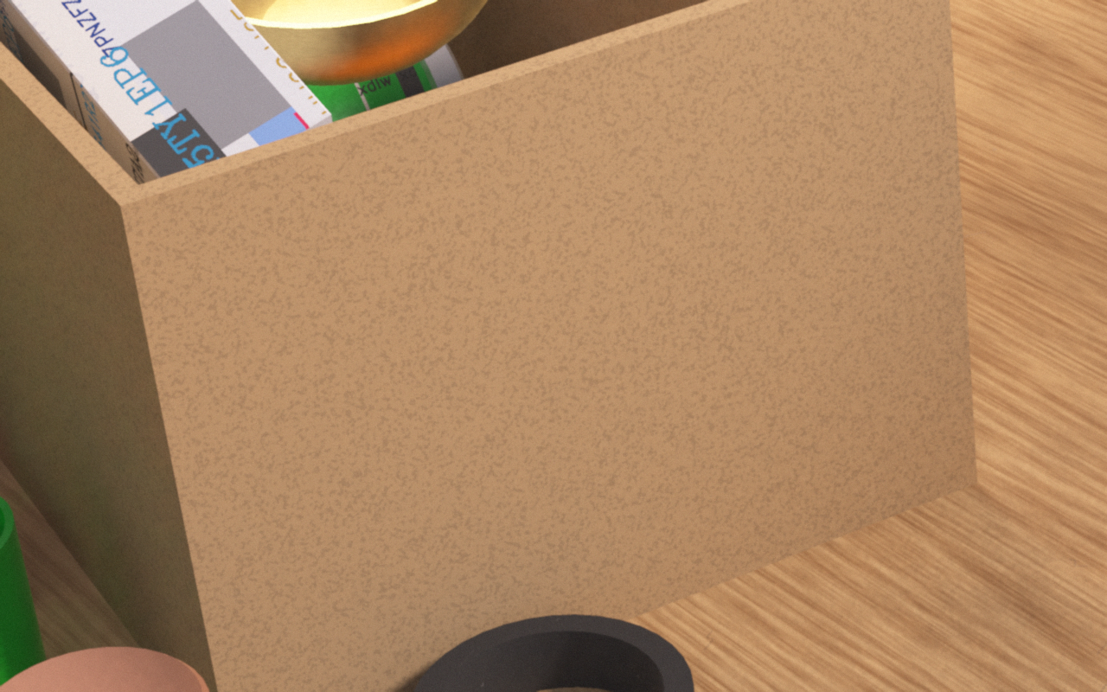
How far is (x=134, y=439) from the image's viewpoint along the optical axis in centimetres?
111.6

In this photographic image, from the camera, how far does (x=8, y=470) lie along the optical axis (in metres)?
1.330

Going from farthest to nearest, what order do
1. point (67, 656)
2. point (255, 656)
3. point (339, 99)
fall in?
point (339, 99) > point (255, 656) > point (67, 656)

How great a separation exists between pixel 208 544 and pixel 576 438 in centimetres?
13.5

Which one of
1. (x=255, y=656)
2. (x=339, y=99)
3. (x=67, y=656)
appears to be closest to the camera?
(x=67, y=656)

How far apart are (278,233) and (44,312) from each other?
5.89 inches

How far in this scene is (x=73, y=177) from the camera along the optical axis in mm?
1075

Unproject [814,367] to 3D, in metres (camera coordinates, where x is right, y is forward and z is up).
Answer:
(0.092, 1.186, -0.007)

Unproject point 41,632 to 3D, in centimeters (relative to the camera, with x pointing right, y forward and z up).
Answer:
(-18.7, 122.9, -10.5)

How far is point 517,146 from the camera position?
1.090 meters

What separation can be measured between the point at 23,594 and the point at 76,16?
0.202 metres

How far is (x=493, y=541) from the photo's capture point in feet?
3.780

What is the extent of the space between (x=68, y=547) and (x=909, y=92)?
366 millimetres

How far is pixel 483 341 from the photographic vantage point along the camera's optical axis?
3.661 ft

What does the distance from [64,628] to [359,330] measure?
0.692 feet

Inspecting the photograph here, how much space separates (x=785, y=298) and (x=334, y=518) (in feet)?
0.582

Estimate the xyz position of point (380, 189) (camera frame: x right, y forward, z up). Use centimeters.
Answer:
(-5.5, 107.3, 5.0)

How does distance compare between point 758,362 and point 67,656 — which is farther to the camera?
point 758,362

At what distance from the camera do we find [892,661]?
1.156m

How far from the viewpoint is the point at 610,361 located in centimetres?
114.3

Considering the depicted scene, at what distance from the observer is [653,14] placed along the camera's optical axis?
1.350 meters

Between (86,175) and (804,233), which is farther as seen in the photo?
(804,233)
